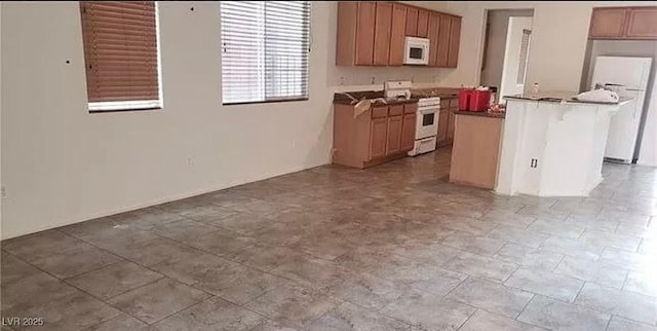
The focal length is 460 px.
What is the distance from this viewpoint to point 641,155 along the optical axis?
6641 mm

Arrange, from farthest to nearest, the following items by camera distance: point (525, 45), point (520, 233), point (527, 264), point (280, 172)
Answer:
point (525, 45) → point (280, 172) → point (520, 233) → point (527, 264)

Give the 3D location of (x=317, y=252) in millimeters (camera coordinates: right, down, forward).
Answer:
(-75, 604, 3201)

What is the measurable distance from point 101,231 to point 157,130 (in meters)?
1.01

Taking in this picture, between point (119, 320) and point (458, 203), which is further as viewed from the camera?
point (458, 203)

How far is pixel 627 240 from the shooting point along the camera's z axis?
3.61 m

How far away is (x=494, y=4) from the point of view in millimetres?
7656

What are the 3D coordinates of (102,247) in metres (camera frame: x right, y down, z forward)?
(-1.57, 0.57, 3.19)

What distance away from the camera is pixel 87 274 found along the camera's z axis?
277 centimetres

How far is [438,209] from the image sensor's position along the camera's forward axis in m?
4.26

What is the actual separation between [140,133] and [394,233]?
7.50 feet

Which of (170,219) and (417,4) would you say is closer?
(170,219)

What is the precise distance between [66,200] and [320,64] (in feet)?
10.6

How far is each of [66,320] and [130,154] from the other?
72.7 inches

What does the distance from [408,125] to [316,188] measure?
220 cm

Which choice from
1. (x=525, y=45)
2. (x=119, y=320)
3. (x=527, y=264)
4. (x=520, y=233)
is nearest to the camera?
(x=119, y=320)

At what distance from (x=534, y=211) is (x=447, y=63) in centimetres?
421

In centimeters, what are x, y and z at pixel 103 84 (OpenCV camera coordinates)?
(-175, -63, 358)

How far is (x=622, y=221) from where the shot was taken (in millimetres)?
4051

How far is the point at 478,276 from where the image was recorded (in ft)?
9.53

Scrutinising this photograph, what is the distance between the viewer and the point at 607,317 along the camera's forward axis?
96.3 inches

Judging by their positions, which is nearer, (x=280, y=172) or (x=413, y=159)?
(x=280, y=172)

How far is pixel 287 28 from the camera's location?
17.0ft
